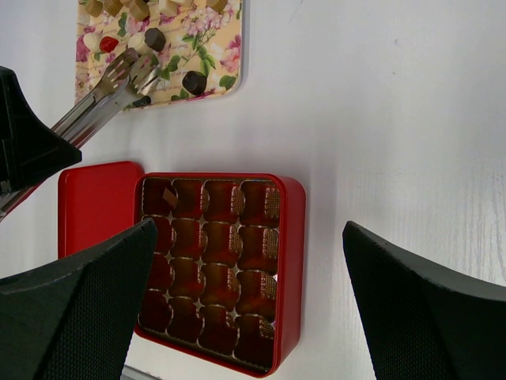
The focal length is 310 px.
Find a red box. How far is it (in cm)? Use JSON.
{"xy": [103, 198], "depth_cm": 46.2}
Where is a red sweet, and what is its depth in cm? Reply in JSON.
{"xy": [107, 43], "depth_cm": 44.9}
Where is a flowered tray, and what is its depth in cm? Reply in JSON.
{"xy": [204, 37], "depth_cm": 37.7}
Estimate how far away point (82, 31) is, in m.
0.48
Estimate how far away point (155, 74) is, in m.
0.39
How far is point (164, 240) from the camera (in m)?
0.34
